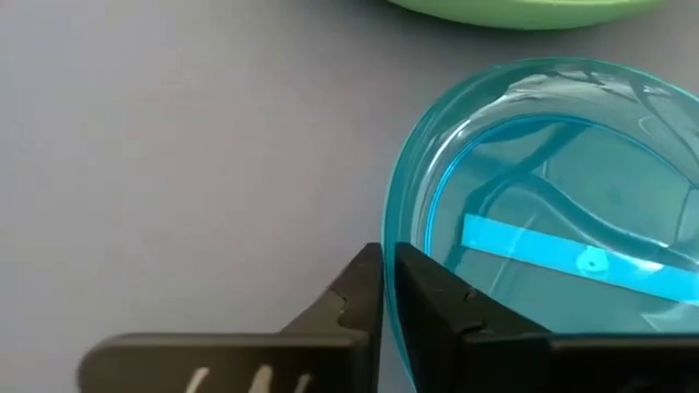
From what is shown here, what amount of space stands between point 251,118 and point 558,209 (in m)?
0.12

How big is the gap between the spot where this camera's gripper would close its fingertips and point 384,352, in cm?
2.8

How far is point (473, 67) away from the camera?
0.492 ft

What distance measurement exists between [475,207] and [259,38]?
0.354ft

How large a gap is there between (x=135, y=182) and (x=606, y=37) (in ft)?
0.68

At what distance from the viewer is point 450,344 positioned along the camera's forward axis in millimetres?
60

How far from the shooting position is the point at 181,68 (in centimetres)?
13.4

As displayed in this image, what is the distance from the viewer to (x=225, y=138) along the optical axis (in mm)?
128

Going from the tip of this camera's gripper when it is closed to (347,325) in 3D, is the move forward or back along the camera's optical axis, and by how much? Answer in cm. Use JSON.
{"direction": "back", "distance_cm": 5.1}

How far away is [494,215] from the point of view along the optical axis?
0.13m

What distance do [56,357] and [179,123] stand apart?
0.08 metres

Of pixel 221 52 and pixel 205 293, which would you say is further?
pixel 221 52

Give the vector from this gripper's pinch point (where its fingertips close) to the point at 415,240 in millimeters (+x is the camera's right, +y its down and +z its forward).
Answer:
(12, -5, 13)

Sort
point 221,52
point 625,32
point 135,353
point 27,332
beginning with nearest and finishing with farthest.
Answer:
point 135,353
point 27,332
point 221,52
point 625,32

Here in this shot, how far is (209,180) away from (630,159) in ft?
0.52

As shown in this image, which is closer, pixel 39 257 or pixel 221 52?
pixel 39 257

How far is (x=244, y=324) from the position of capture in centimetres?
10.9

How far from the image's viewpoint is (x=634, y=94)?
0.461 feet

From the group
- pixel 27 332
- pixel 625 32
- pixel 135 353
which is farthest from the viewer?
pixel 625 32

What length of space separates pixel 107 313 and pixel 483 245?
0.404 feet

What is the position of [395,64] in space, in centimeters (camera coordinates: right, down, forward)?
(1.8, -5.6, 14.6)

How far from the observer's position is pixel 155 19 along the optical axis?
0.14 m

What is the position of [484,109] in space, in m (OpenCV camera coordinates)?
(0.051, -0.035, 0.135)

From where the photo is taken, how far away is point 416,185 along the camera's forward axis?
0.13 meters

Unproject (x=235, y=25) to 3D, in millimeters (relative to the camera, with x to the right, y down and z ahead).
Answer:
(-48, -71, 143)

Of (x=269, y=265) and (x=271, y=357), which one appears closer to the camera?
(x=271, y=357)

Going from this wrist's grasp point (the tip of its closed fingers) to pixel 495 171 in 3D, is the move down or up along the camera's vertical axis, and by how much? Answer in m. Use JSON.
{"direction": "up", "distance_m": 0.030}
